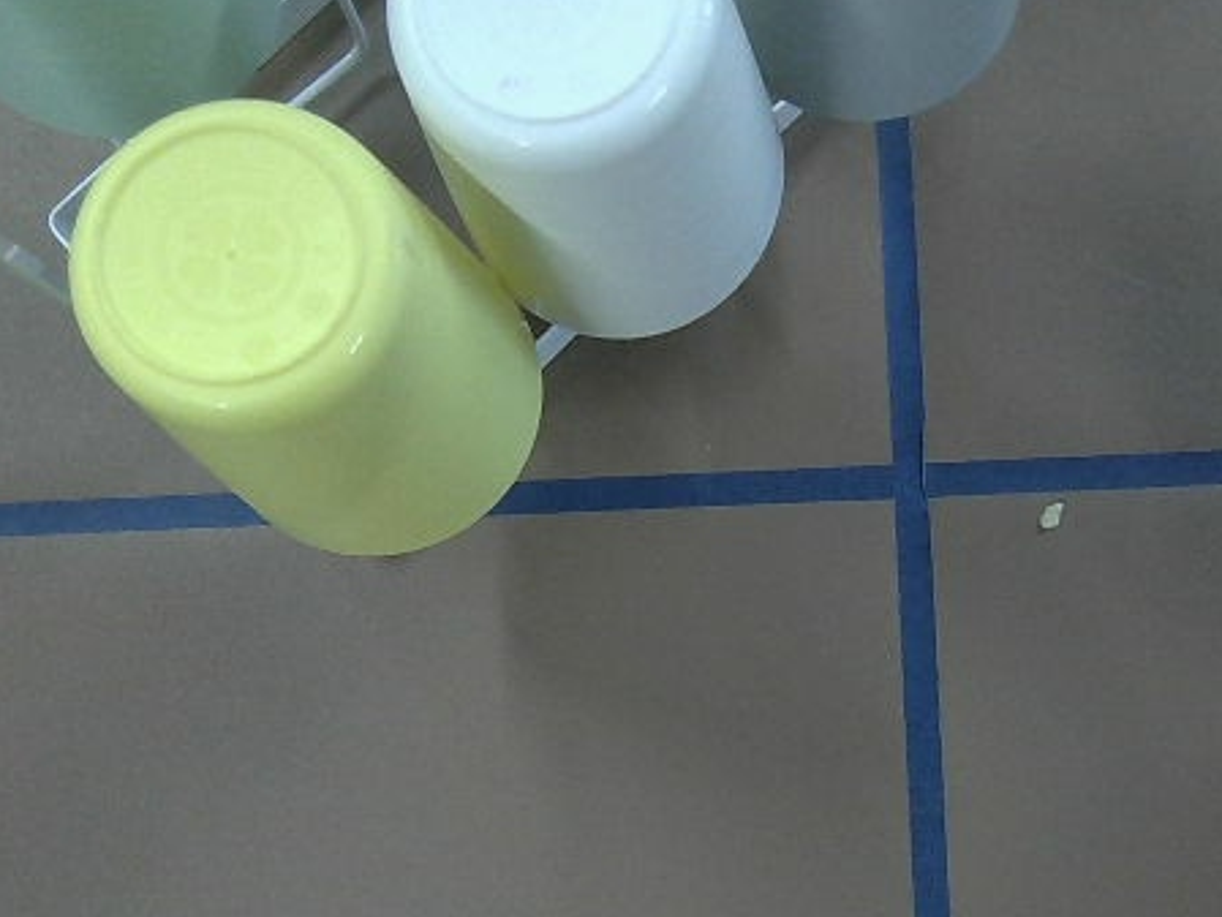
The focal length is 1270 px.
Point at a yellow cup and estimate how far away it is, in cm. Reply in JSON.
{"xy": [268, 289], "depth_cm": 20.6}
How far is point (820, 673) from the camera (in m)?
0.354
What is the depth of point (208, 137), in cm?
20.7
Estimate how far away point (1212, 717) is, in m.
0.350
